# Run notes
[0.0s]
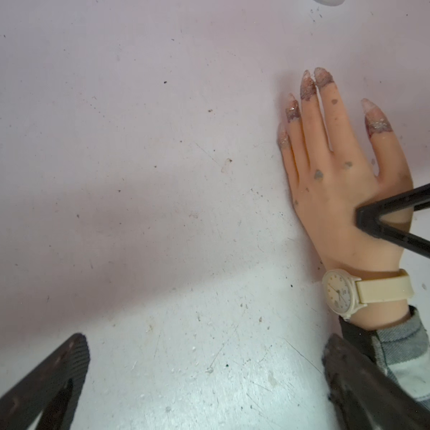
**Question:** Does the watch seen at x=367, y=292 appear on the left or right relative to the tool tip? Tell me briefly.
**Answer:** Confirmed: right.

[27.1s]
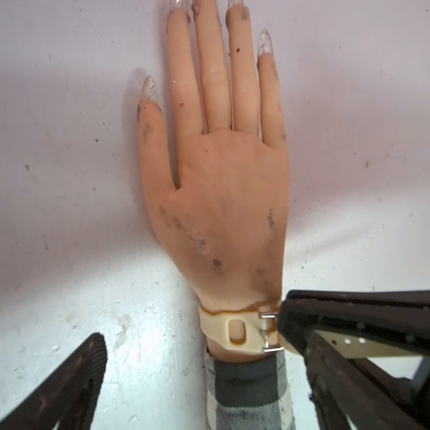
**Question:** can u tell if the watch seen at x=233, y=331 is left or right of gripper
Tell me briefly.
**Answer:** Right, I think.

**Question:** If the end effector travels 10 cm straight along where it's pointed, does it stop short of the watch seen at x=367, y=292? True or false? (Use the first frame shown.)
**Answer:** false

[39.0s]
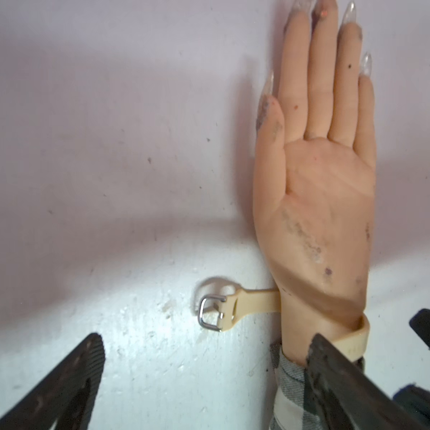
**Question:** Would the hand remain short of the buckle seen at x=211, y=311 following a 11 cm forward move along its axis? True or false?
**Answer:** false

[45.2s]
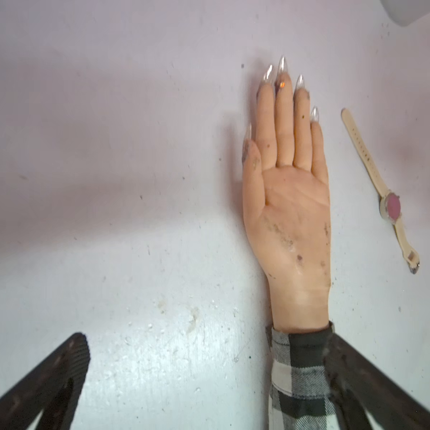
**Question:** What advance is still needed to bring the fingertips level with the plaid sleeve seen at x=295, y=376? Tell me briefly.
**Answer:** Roughly 4.7 cm.

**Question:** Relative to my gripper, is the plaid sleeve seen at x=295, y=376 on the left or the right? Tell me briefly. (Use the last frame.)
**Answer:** right

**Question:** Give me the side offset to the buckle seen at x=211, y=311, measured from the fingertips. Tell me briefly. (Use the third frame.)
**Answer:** About 0.6 cm to the right.

